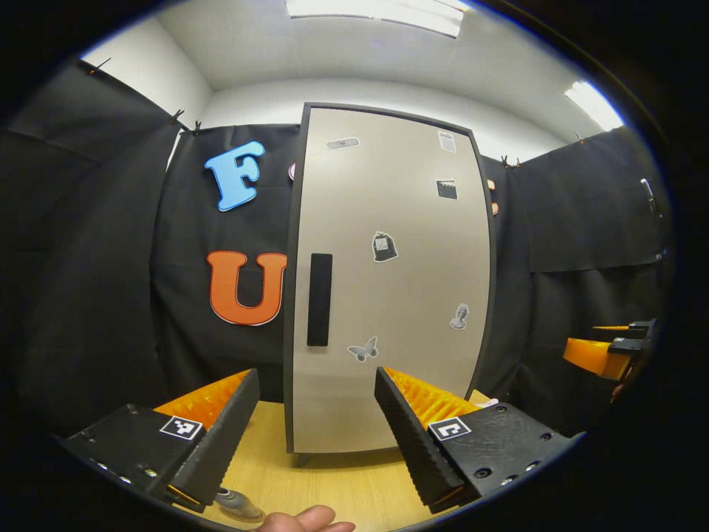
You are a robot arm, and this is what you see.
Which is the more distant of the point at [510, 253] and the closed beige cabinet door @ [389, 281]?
The point at [510, 253] is deeper.

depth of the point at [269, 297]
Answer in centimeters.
Around 74.1 cm.

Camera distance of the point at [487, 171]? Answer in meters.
I'd estimate 0.996 m.

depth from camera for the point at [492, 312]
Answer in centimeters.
The depth is 37.2 cm.

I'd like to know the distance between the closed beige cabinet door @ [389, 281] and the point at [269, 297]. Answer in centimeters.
About 52.0 cm apart.

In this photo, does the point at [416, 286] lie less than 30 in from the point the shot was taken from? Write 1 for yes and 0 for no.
1

